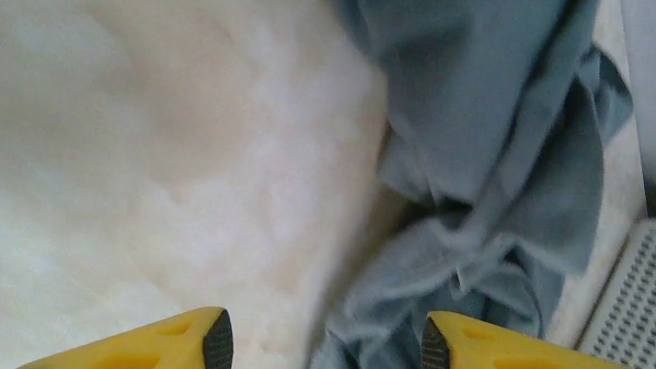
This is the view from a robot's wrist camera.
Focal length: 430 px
which way to nudge the arm for the cloth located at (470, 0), left or right right
In the approach direction, what's the distance between the fingertips and the cloth, in centimetres? A rough figure will do. Leave out the unit. 6
As the gripper's camera sees it, which way, up or down, to aim at the cloth? up
